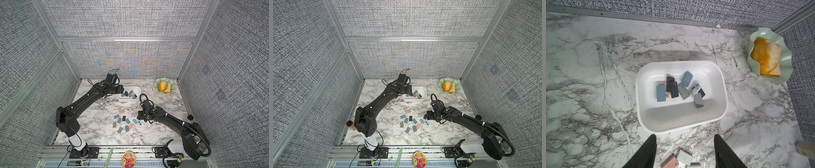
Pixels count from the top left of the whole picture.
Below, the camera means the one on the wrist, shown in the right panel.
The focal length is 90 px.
**Question:** How far are the fingers' ends from the box located at [639, 89]?
**Answer:** 6.6 inches.

